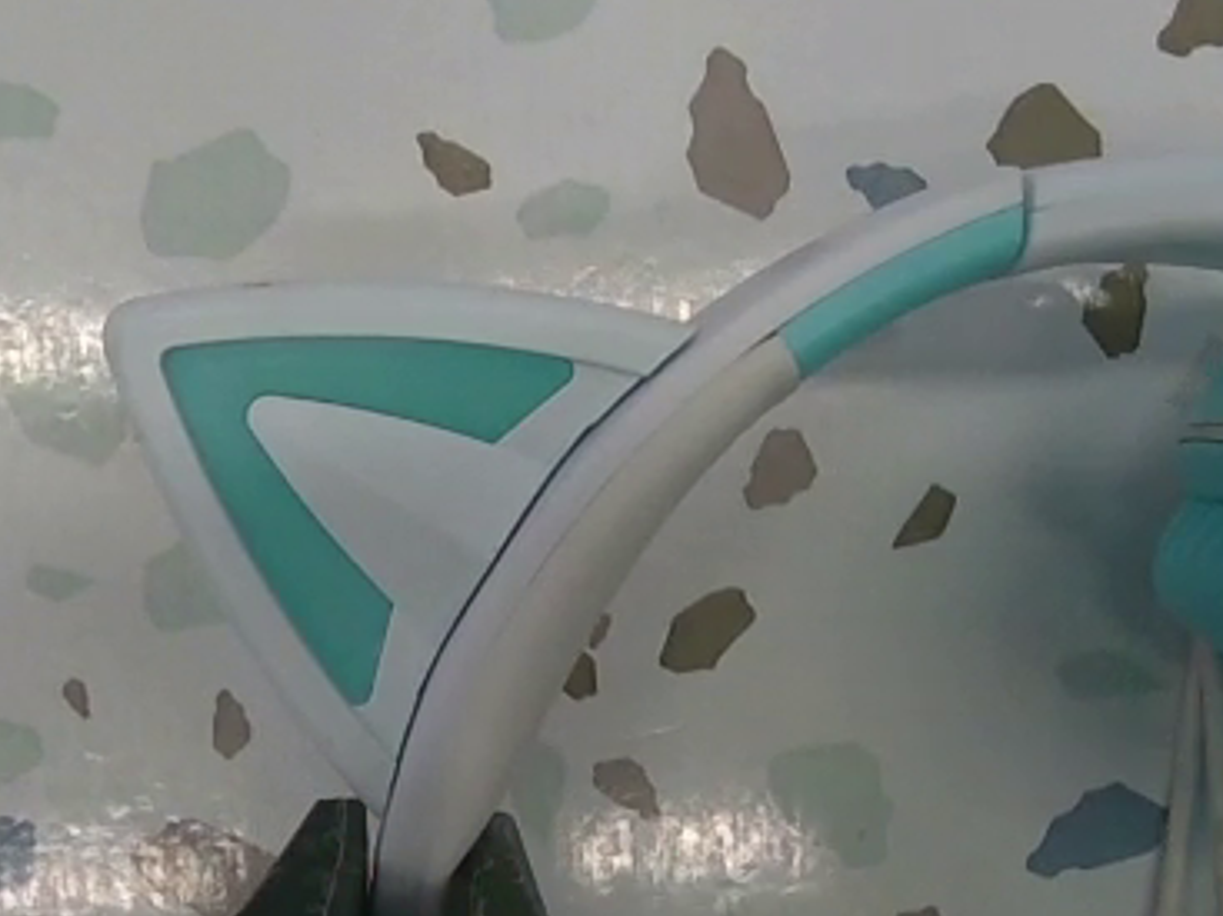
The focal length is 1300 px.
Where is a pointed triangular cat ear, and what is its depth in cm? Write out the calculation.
Location: (351, 441)
Endpoints: (125, 308), (498, 548)
Size in pixels = √((498 - 125)² + (548 - 308)²) = 444 px
Real size ≈ 3.9 cm
Distance from the camera = focal length · real size / size in pixels = 1300 · 3.9 / 444 = 11.4 cm
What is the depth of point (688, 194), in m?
0.16
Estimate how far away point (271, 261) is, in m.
0.16
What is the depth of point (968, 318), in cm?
16.7
